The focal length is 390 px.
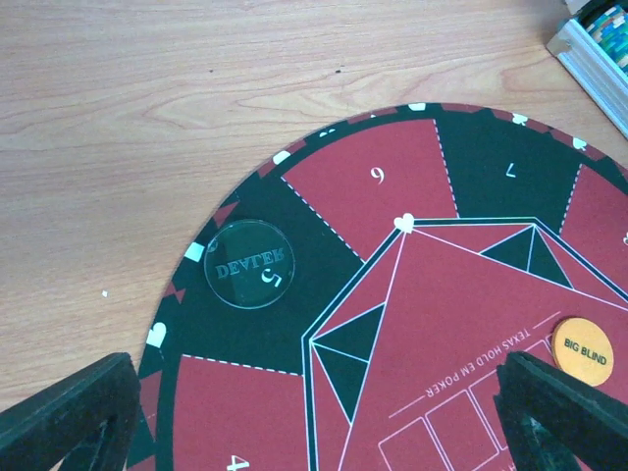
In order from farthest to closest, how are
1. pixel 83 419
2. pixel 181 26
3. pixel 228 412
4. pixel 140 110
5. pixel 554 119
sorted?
pixel 554 119 → pixel 181 26 → pixel 140 110 → pixel 228 412 → pixel 83 419

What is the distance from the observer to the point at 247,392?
24.0cm

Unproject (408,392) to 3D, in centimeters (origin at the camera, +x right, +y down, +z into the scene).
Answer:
(6.5, 10.5, 25.6)

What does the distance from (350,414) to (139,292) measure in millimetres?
158

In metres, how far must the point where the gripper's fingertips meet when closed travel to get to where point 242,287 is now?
0.166

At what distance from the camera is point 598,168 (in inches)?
13.24

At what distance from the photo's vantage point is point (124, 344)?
23.9cm

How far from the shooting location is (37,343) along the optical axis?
9.13 inches

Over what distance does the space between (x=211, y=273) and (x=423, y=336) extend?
15.2 centimetres

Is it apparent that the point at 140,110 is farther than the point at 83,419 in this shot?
Yes

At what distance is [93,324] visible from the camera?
0.240m

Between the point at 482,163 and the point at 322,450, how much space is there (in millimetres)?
250

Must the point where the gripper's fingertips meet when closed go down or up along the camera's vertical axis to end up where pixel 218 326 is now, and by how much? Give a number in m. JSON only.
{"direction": "down", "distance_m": 0.023}

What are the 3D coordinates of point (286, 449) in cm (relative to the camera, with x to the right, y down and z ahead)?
(-1.5, 13.1, 23.4)

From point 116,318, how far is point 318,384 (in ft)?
0.446

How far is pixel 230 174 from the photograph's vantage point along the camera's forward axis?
28.2 cm

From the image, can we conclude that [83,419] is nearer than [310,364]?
Yes

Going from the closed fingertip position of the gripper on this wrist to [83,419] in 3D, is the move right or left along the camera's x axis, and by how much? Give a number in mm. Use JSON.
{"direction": "left", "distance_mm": 46}

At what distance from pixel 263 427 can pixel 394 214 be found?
0.173m

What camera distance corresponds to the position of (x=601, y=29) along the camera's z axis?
33.9 centimetres

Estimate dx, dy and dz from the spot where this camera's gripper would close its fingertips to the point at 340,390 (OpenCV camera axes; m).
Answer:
(0.018, 0.065, 0.154)

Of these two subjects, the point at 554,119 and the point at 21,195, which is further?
the point at 554,119

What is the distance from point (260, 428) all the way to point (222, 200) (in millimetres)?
153

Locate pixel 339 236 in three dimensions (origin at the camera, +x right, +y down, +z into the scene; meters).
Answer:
(0.020, 0.000, 0.279)

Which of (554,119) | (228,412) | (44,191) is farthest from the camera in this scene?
(554,119)

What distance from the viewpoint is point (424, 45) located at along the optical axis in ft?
1.137

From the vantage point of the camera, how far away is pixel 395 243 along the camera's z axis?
0.934ft
